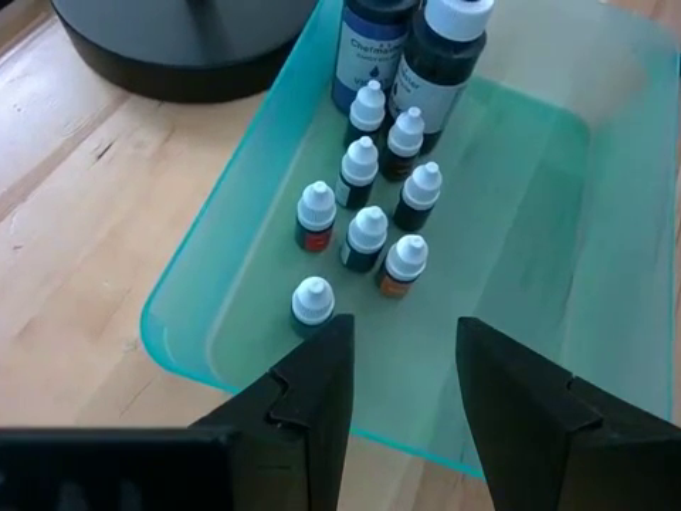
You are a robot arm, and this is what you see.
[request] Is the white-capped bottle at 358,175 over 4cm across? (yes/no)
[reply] no
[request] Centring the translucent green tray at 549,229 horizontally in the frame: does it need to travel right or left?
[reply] left
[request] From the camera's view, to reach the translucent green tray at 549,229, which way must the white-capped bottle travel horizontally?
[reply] right
